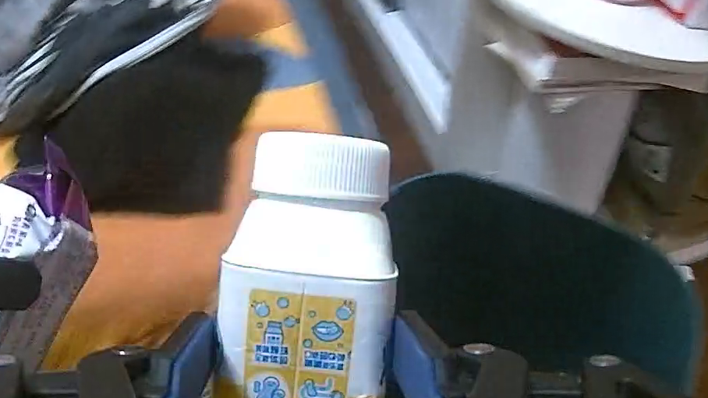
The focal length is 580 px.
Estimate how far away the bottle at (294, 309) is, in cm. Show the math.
Real size ≈ 3.8 cm
Opposite edges: (217, 305), (393, 315)
Size in the image = sqrt((393 - 217)^2 + (315 - 305)^2) = 176 px
Distance = focal length * real size / size in the image = 580 * 3.8 / 176 = 12.5 cm
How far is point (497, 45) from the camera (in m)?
0.769
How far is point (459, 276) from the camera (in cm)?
43.9
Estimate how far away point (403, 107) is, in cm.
117.4
